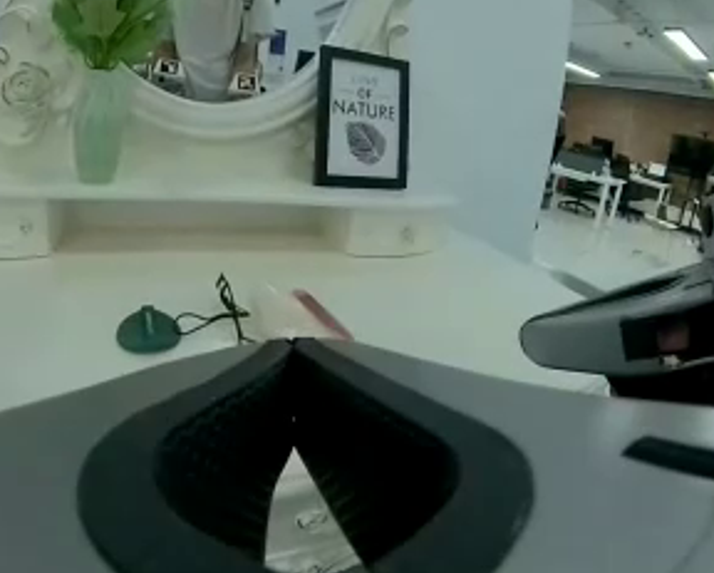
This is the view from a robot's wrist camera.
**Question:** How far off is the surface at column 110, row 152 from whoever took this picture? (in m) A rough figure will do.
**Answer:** 0.32m

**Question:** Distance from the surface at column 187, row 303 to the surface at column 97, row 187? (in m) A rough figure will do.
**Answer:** 0.16m

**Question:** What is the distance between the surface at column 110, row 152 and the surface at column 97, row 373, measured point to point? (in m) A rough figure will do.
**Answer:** 0.23m

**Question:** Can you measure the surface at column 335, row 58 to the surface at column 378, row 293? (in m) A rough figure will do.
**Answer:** 0.33m

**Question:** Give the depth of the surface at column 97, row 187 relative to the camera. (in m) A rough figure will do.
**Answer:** 0.33m

